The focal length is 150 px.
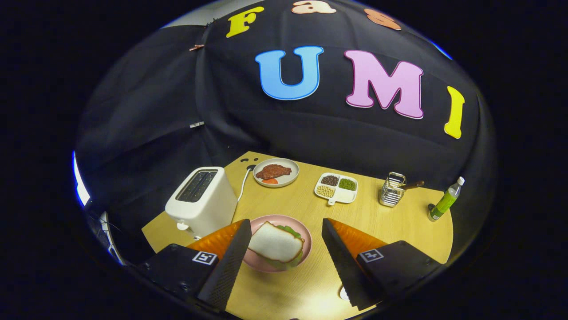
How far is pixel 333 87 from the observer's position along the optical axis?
48.3cm

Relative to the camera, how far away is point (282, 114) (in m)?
0.662

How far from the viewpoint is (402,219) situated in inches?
13.42

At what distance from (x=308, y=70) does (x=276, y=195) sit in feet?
1.952

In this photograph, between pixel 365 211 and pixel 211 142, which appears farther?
pixel 211 142

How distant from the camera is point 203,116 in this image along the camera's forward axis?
0.860m

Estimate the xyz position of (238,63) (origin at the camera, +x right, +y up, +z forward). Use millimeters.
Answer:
(-274, 653, 578)

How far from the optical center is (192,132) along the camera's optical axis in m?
0.825

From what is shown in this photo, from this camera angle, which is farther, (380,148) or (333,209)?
(380,148)

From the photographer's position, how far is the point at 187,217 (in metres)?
0.243

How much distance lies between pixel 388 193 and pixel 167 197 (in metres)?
1.191

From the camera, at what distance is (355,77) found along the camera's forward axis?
1.362ft

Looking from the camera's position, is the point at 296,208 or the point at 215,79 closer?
the point at 296,208

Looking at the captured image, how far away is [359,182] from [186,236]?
2.285ft

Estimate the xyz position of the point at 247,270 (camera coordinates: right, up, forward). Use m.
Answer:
(-0.100, -0.301, 0.263)

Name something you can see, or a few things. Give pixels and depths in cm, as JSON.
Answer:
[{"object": "white two-slot toaster", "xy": [202, 200], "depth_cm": 28.2}, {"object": "bread slice", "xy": [275, 243], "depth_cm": 30.7}, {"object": "pale wooden tabletop", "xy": [390, 231], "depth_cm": 31.7}, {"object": "round pink plate", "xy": [306, 242], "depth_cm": 33.2}, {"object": "greens", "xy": [290, 230], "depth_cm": 36.1}]

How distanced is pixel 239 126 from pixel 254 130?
0.126m

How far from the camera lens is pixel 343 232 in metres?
0.110
